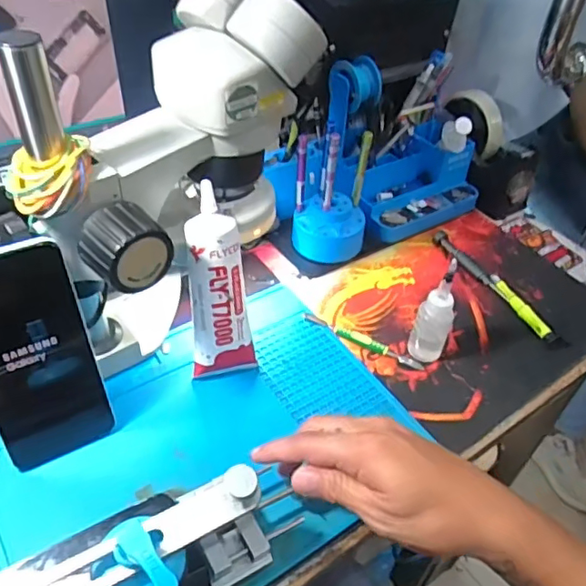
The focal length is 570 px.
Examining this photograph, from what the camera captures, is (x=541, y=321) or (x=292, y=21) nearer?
(x=292, y=21)

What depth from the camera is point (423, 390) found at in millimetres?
498

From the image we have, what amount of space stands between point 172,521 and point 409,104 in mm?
521

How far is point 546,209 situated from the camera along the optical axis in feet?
3.086

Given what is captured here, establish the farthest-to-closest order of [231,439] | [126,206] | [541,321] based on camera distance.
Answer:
[541,321], [231,439], [126,206]

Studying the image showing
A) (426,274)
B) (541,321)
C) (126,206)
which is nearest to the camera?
(126,206)

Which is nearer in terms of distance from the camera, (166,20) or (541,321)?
(166,20)

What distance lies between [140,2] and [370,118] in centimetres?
26.5

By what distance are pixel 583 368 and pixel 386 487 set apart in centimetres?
29.9

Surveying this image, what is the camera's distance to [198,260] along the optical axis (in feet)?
1.382

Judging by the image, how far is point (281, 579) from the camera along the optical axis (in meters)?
0.383

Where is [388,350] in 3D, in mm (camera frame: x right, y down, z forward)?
(89, 54, 530)

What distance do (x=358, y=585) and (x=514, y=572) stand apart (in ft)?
0.917

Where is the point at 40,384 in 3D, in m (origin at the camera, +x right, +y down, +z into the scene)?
(-0.224, 0.081, 0.505)

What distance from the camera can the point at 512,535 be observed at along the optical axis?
1.063 ft

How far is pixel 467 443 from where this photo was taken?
18.53 inches

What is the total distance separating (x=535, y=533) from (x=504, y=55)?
60.5 centimetres

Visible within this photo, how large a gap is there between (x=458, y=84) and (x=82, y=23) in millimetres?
499

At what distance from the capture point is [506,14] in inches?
27.56

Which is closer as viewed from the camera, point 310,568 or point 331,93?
point 310,568

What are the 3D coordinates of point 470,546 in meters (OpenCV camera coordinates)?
(0.101, 0.143, 0.322)

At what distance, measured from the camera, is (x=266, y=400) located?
1.568ft

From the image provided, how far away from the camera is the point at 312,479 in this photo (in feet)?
1.180
